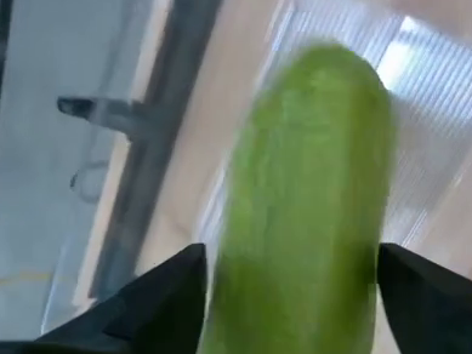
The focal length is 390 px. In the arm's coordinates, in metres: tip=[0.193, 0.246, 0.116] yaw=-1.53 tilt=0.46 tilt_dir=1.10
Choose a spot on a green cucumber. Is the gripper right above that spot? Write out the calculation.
Green cucumber: pixel (307, 216)
Going straight down, the gripper lands at: (292, 263)
Offset right in the picture ≈ 0.008 m
Offset up in the picture ≈ 0.016 m
Picture right, in the arm's axes = (cos(yaw), sin(yaw)) = (cos(-1.53), sin(-1.53)) = (0.041, -0.999)
Picture up, in the arm's axes = (-sin(yaw), cos(yaw)) = (0.999, 0.041)
Move = offset right × picture right + offset up × picture up = 0.008 × (0.041, -0.999) + 0.016 × (0.999, 0.041) = (0.016, -0.007) m
New position = tip + move = (0.193, 0.246) + (0.016, -0.007) = (0.209, 0.239) m
Distance to move = √(0.016² + (-0.007)²) = 0.017 m
Lined up (within 0.02 m)? 0.017 < 0.02, so yes
